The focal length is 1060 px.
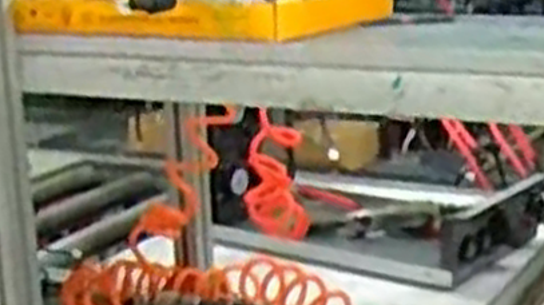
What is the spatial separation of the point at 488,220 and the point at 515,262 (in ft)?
0.396

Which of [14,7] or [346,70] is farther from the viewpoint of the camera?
[14,7]

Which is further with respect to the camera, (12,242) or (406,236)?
(406,236)

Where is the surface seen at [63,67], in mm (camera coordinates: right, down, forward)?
(-215, -87, 1104)

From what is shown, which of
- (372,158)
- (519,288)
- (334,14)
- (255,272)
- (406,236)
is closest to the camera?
(334,14)

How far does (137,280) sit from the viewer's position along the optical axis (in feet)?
4.710

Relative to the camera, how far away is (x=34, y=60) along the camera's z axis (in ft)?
3.629

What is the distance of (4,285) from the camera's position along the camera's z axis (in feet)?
3.764

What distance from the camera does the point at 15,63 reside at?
1.104m

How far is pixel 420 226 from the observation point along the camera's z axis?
1701mm

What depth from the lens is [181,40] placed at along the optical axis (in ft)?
3.283

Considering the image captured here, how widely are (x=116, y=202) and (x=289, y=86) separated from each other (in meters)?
1.268

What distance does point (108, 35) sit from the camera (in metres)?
1.047

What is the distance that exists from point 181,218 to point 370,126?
2.700ft

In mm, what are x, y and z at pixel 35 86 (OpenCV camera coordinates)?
(-248, -69, 1123)

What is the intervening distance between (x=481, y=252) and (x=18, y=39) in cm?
73.3

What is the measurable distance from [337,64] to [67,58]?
1.064 ft

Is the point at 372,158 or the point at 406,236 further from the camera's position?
the point at 372,158

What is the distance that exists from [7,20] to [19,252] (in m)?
0.247

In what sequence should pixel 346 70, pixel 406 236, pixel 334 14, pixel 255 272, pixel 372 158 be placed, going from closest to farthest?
1. pixel 346 70
2. pixel 334 14
3. pixel 255 272
4. pixel 406 236
5. pixel 372 158

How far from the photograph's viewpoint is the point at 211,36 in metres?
0.992

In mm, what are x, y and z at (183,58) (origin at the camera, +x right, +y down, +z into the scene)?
(-84, -89, 1012)

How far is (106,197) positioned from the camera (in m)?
2.168
